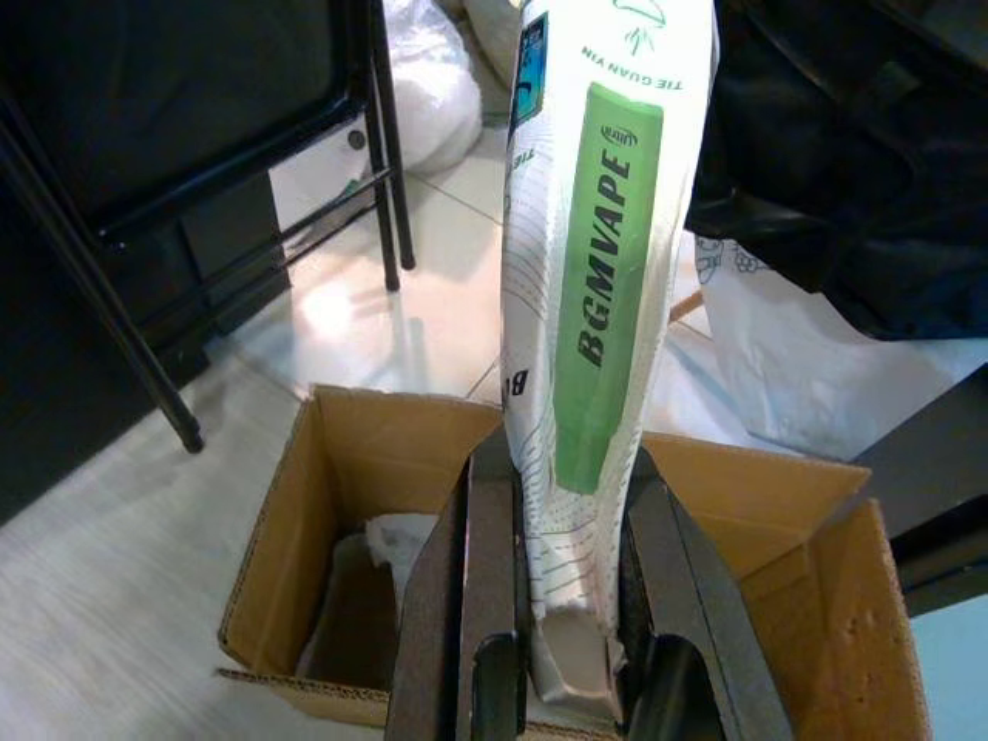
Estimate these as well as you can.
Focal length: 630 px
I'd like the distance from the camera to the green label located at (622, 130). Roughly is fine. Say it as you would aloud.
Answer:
seven centimetres
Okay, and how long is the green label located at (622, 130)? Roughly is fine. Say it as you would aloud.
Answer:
four centimetres
